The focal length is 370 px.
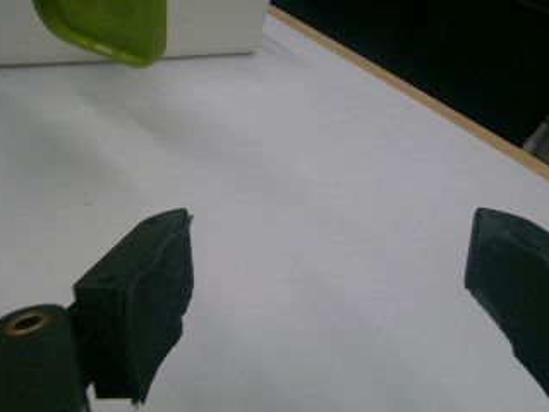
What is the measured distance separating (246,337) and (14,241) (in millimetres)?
120

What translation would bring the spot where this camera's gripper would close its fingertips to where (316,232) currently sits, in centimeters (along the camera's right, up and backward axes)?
(1.1, -1.0, -12.3)

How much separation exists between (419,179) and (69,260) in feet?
0.852

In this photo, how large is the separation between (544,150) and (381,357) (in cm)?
170.7

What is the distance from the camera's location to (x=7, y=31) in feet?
0.908

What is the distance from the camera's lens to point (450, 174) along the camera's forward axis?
1.080 feet

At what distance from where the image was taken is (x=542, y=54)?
143.2 centimetres

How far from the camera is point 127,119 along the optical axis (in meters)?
0.281

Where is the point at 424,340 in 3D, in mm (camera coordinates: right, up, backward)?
(79, -71, -192)

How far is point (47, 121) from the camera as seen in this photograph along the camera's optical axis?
0.258 meters

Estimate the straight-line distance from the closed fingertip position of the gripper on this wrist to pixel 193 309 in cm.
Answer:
9.5

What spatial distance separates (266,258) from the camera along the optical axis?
0.211m

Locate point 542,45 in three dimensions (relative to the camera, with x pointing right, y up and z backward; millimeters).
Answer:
(1079, 646, -1426)

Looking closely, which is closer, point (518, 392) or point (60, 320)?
point (60, 320)

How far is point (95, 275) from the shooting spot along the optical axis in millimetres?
67

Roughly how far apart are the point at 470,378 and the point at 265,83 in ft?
1.018

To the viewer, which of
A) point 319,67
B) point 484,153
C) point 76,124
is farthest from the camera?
point 319,67

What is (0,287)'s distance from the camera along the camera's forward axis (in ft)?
0.547

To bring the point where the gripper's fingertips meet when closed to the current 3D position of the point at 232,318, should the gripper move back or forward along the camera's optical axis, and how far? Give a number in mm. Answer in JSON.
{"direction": "forward", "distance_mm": 67}

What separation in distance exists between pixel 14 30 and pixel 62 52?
34 mm

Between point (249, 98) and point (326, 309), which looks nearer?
point (326, 309)

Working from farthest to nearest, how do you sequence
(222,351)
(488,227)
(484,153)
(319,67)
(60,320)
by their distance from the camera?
(319,67) > (484,153) > (222,351) > (488,227) > (60,320)

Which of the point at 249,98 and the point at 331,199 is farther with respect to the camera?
the point at 249,98

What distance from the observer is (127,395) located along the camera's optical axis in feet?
0.224

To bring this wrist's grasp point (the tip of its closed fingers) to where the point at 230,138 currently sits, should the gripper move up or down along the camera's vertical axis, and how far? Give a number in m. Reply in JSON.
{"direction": "up", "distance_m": 0.059}

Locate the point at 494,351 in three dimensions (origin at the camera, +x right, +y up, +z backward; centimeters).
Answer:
(12.0, -7.9, -19.5)

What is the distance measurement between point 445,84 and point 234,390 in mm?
1880
